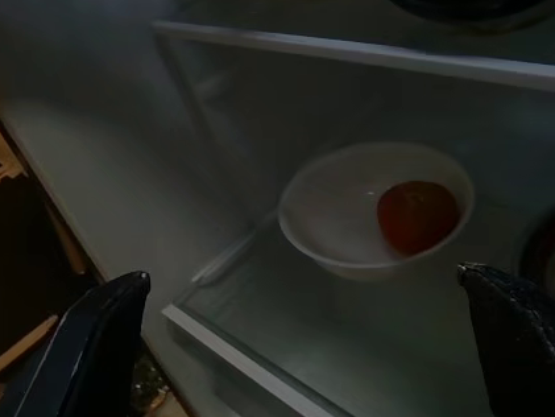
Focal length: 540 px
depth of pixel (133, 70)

17.5 inches.

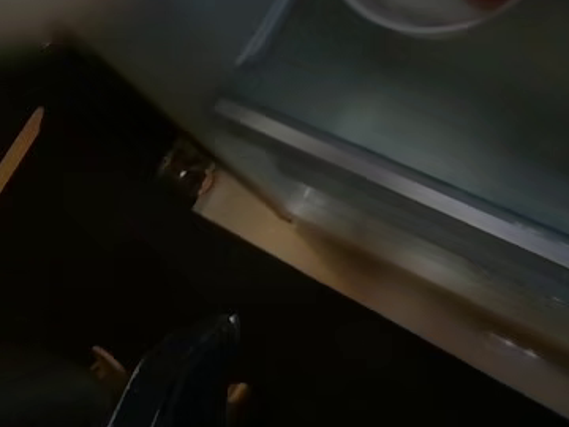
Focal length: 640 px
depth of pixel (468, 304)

27.2 inches.

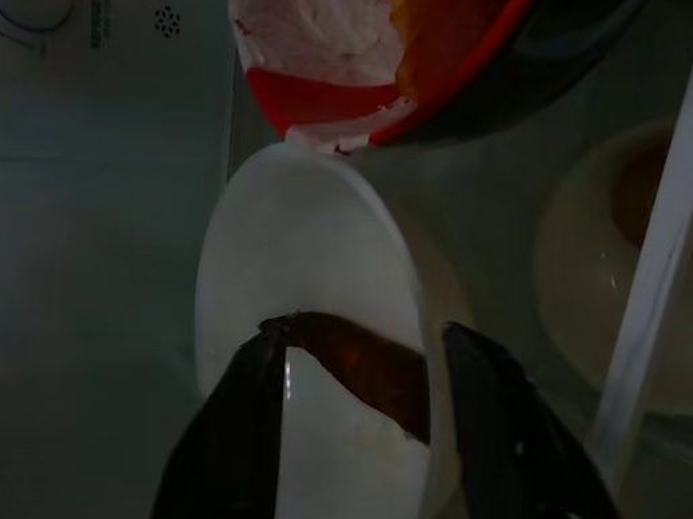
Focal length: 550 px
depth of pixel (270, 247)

9.0 inches.

